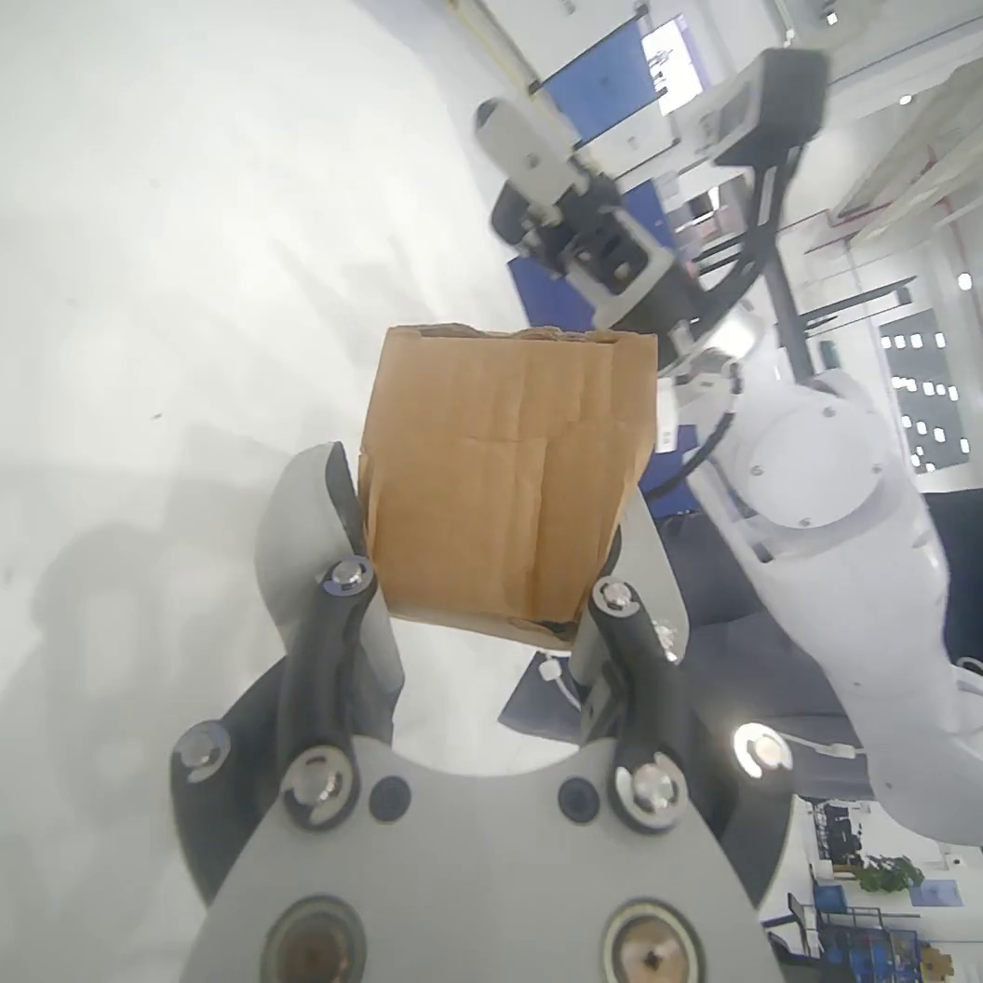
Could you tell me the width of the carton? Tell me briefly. A grasp on the carton requires a jaw opening of about 6.9 cm.
